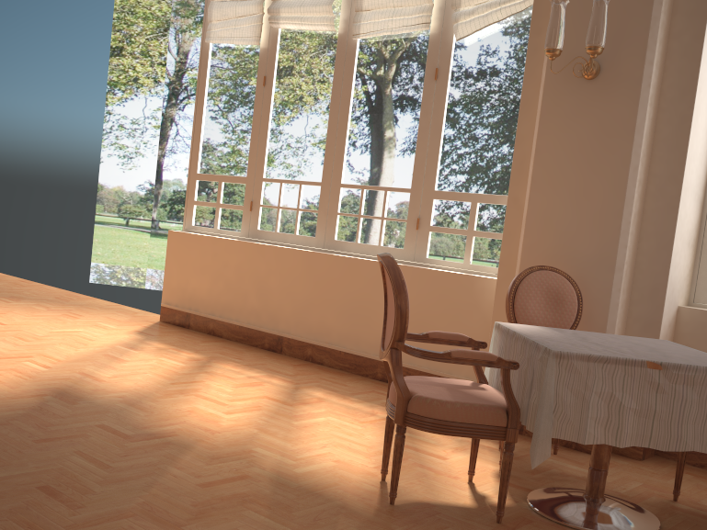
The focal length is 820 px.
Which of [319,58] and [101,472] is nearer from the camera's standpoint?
[101,472]

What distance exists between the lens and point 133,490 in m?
2.84

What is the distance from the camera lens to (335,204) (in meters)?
6.01

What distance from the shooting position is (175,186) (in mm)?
12858

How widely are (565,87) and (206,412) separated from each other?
2.51 m

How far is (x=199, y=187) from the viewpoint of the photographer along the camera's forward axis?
23.1 ft

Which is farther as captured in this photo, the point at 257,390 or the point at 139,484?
the point at 257,390

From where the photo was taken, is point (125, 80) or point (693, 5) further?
point (125, 80)

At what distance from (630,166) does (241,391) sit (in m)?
2.42

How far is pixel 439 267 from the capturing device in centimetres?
540

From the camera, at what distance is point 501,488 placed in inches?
116

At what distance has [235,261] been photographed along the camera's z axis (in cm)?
647

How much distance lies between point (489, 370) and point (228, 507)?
1.32 metres

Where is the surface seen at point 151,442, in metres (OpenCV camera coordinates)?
(-0.87, 0.76, 3.46)

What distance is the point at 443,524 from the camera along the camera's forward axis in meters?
2.87

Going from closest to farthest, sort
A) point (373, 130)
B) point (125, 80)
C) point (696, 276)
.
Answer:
point (696, 276), point (373, 130), point (125, 80)

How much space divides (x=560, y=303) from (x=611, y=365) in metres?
1.28

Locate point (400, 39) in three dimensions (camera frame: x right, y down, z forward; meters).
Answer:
(0.32, -1.55, 5.70)

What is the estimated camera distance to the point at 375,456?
143 inches

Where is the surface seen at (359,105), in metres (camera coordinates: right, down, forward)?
(0.05, -1.15, 5.91)

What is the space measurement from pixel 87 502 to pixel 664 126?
3210 mm

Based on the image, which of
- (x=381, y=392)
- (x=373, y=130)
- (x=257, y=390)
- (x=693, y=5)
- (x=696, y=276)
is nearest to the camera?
(x=693, y=5)

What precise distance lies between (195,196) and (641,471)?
448 cm
